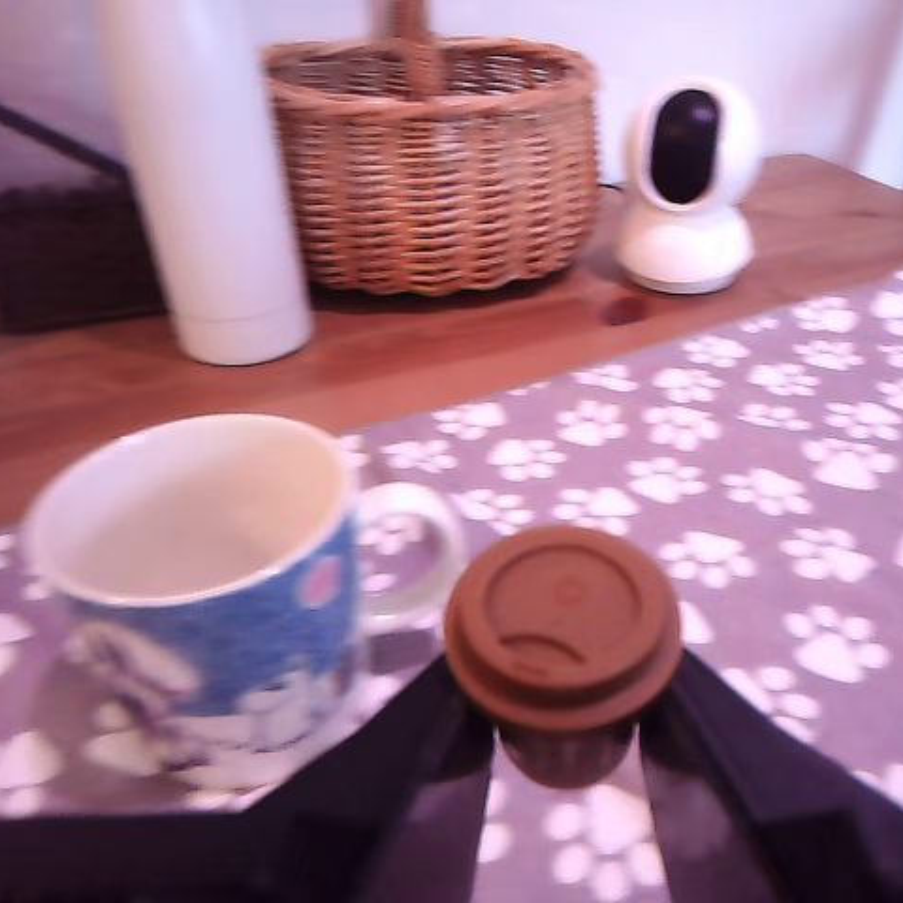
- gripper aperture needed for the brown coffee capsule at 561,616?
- approx. 2.9cm
